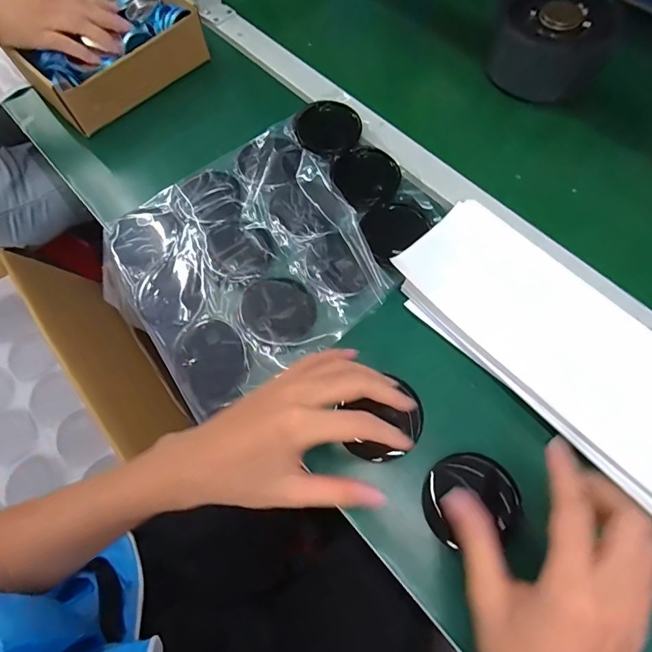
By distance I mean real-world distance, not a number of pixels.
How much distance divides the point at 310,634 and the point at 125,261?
1.429 ft

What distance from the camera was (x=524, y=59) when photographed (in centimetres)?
51.7

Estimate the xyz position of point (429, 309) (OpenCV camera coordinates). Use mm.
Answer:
(101, -16, 416)

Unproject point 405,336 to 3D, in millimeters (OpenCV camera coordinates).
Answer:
(80, 11, 423)

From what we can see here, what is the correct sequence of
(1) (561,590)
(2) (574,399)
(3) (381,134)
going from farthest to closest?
(3) (381,134) → (2) (574,399) → (1) (561,590)

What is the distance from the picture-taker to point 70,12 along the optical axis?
1.652 feet

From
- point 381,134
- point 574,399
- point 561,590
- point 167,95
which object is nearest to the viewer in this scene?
point 561,590

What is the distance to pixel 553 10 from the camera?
0.501 meters

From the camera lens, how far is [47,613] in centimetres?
29.6

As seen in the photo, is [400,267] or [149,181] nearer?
[400,267]

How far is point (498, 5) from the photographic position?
20.41 inches

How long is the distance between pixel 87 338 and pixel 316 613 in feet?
1.908

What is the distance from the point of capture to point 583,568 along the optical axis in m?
0.240

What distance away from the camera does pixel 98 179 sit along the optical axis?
0.590 m

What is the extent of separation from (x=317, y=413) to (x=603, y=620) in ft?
0.637

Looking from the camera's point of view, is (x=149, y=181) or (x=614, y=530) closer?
(x=614, y=530)

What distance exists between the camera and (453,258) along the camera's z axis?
416 mm

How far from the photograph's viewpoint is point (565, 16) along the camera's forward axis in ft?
1.641

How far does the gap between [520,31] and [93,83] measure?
0.515 metres

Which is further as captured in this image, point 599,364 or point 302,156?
point 302,156

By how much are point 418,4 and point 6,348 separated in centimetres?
91.2

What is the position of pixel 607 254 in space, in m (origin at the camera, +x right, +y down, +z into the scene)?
(0.399, -0.102, 0.602)

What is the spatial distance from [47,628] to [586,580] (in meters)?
0.341
